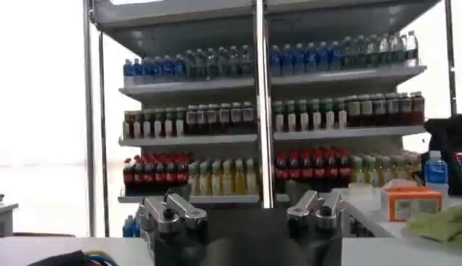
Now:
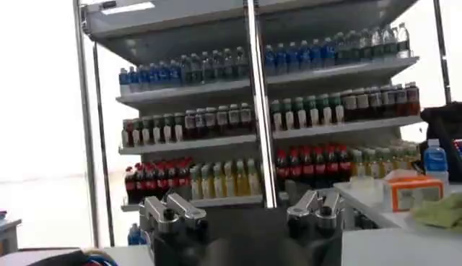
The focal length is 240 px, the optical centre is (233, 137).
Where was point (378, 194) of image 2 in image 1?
[376, 202]
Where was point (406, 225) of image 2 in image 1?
[401, 236]
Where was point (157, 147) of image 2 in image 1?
[157, 141]
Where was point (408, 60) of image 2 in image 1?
[415, 69]
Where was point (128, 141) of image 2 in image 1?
[128, 132]
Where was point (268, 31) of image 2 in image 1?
[275, 31]
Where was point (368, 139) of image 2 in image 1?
[369, 147]
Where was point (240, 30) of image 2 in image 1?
[247, 29]
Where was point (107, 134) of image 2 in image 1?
[107, 123]
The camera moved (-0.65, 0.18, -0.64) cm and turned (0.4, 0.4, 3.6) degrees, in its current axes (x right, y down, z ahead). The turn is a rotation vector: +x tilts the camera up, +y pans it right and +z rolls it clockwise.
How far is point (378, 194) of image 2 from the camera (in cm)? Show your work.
Same point in image 1: (376, 202)
Lens distortion: small
With the camera's turn undone = (376, 202) rotated by (-0.4, -0.4, -3.6) degrees = (378, 194)
Parallax in x = 378 - 378 = 0 px, too small to triangulate
Depth by eye ~ 96.2 cm
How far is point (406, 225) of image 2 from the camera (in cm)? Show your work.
Same point in image 1: (401, 236)
Lens distortion: small
With the camera's turn undone = (401, 236) rotated by (-0.4, -0.4, -3.6) degrees = (405, 227)
Parallax in y = 227 - 225 = 2 px, too small to triangulate
Depth by eye ~ 65.7 cm
